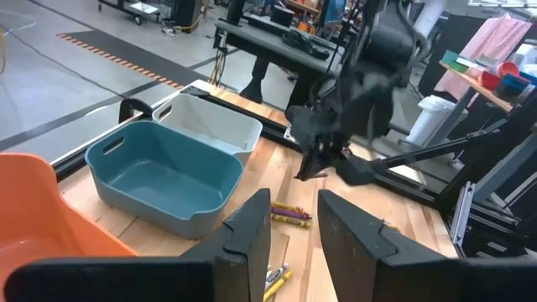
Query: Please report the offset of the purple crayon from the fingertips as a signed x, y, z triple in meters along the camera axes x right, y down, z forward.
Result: (0.005, 0.086, 0.390)
